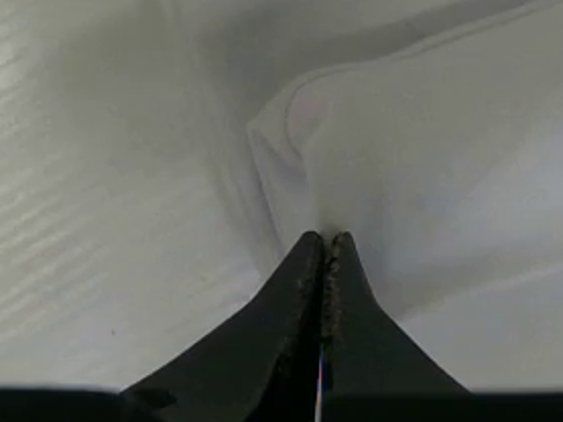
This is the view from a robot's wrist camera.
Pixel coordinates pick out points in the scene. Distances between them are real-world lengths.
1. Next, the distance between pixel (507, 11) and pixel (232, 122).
7.8 cm
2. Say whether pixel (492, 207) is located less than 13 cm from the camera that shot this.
no
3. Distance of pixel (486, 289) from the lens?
23.5 cm
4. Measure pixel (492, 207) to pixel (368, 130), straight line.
4.4 cm
